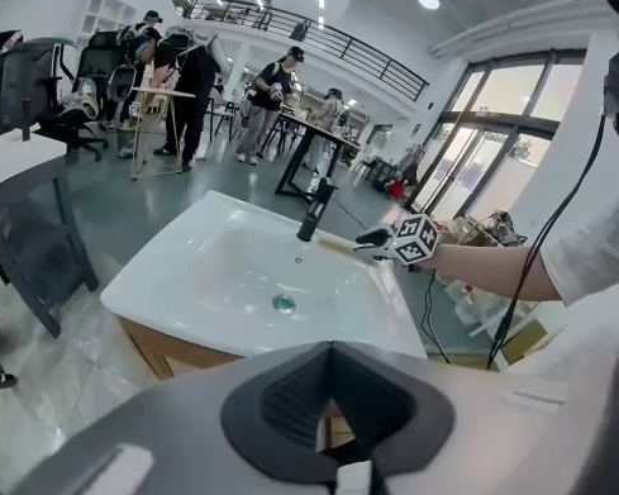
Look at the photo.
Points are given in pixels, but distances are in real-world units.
Between the spot at pixel x=450, y=310 and the spot at pixel x=446, y=95, how far is it?
Answer: roughly 16.4 feet
farther from camera: the spot at pixel x=446, y=95 than the spot at pixel x=485, y=344?
Answer: yes
What's the distance from my viewpoint to the spot at pixel x=248, y=193?
Answer: roughly 5.6 feet
